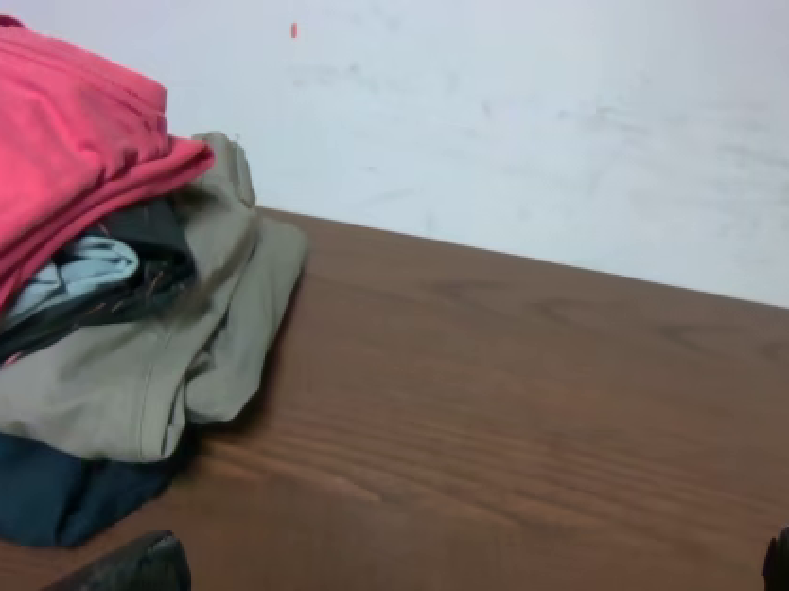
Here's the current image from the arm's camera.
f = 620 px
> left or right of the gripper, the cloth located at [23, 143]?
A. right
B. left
B.
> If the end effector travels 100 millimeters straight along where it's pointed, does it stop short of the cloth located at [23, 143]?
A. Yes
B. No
A.
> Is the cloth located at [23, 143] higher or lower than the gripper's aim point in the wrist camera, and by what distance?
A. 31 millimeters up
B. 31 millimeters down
A.
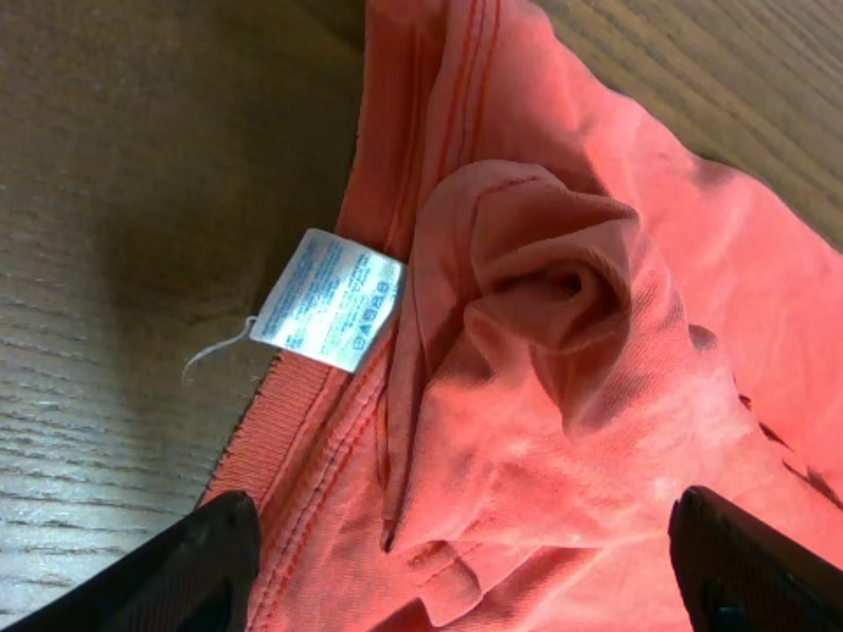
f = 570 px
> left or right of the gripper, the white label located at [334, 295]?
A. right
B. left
B.
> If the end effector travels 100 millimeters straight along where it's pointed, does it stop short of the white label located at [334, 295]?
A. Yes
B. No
B.
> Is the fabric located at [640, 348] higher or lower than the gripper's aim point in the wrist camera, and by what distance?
6 millimeters up
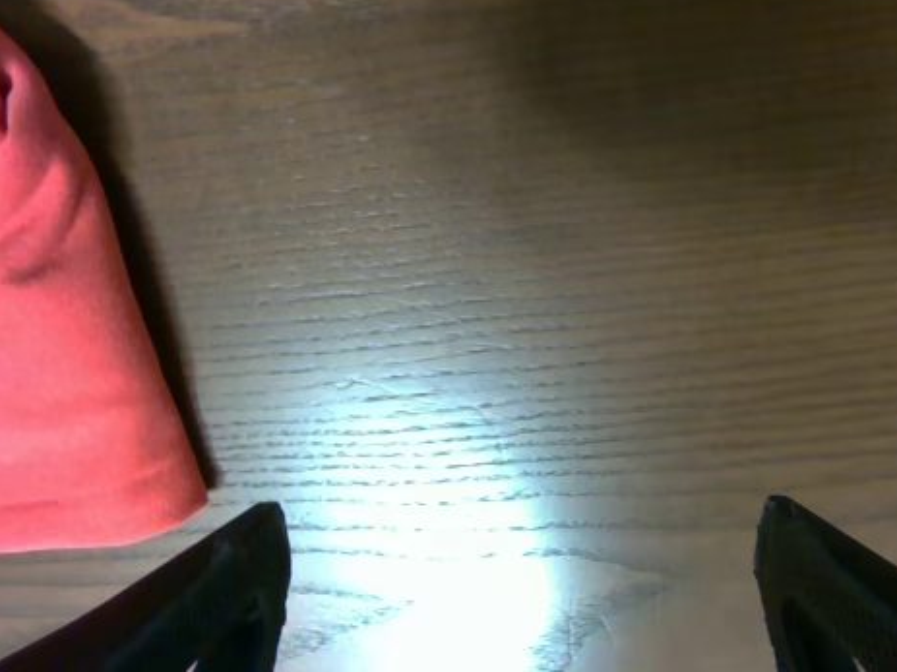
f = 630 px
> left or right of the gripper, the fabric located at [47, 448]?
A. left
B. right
A.
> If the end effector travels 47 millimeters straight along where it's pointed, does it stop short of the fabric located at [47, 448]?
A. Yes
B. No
A.
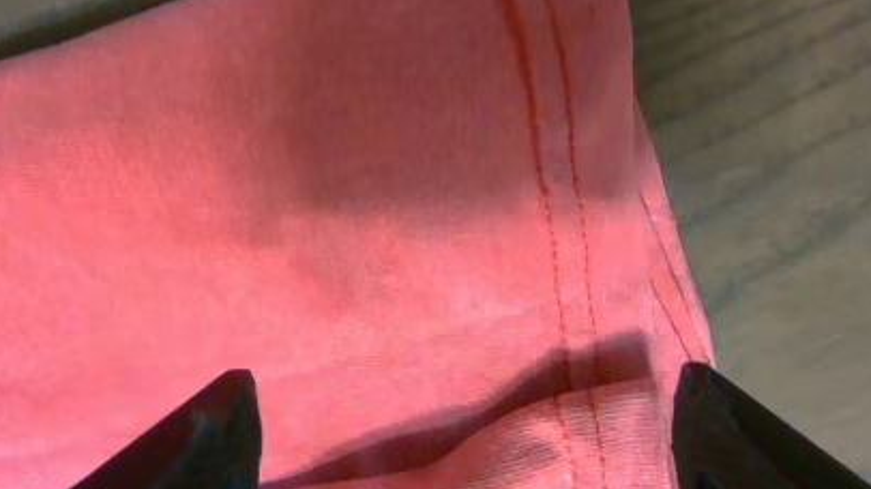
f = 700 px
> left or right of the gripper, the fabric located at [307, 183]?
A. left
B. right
A.
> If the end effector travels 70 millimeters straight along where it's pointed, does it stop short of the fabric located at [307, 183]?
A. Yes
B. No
B.
